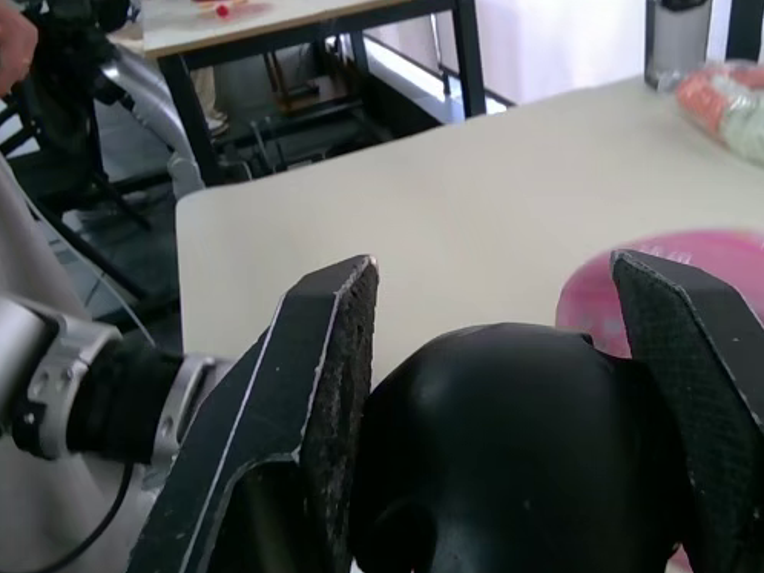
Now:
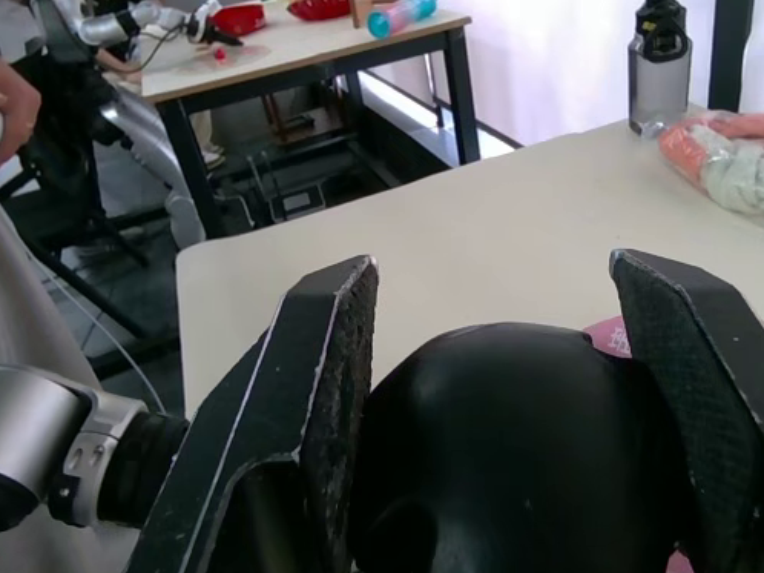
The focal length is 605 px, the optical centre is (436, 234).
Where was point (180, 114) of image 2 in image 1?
[182, 71]
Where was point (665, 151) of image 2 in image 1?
[682, 101]
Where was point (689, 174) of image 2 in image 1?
[707, 124]
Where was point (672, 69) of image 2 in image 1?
[692, 19]
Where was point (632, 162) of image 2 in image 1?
[647, 114]
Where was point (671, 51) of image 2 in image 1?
[691, 0]
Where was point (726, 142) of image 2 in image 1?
[747, 91]
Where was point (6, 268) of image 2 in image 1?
[2, 212]
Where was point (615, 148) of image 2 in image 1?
[629, 101]
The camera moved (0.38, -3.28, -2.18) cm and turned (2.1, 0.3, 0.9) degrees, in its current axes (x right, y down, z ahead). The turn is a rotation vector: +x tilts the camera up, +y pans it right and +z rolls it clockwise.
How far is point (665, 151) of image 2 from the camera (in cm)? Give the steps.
Match in image 1: (682, 101)
Lens distortion: small
Corrected for the turn = (682, 101) rotated by (-2.1, -0.3, -0.9) degrees = (675, 121)
Disparity in y = 121 - 151 = -30 px
Pixels from centre = 121 - 234 = -113 px
Depth = (focal length × move down - pixels from centre × move ahead) / disparity = (605 × (-3.28) - (-113) × (-2.18)) / (-30) = (-1984.4 - 246.34) / (-30) = -2230.74 / (-30) = 74.4 cm
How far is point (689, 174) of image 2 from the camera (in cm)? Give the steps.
Match in image 1: (707, 124)
Lens distortion: small
Corrected for the turn = (707, 124) rotated by (-2.1, -0.3, -0.9) degrees = (700, 143)
Disparity in y = 143 - 174 = -31 px
Pixels from centre = 143 - 234 = -91 px
Depth = (focal length × move down - pixels from centre × move ahead) / disparity = (605 × (-3.28) - (-91) × (-2.18)) / (-31) = (-1984.4 - 198.38) / (-31) = -2182.78 / (-31) = 70.4 cm
